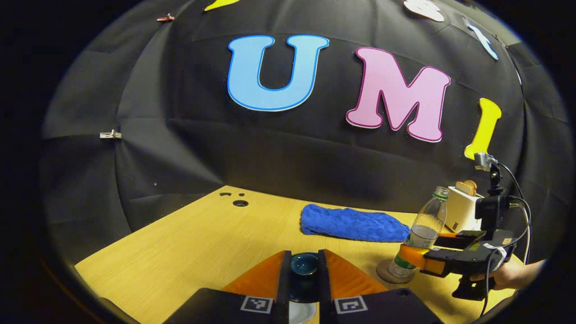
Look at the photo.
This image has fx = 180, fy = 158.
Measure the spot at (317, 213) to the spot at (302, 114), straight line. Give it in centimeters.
35.4
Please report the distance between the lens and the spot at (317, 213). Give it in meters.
0.515
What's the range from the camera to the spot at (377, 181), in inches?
22.1
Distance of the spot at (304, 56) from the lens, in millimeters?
466
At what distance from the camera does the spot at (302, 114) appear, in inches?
21.1
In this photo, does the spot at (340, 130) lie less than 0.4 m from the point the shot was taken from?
no
